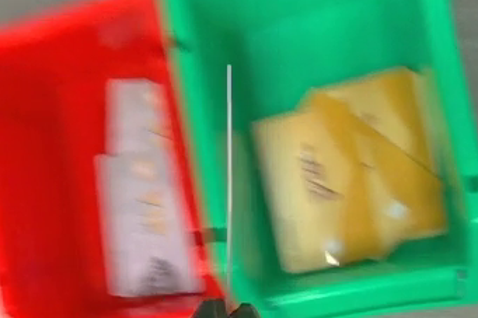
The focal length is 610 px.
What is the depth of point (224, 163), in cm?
28.2
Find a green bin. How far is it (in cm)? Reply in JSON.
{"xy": [311, 6], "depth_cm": 31.3}
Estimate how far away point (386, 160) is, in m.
0.320
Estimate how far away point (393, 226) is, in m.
0.321
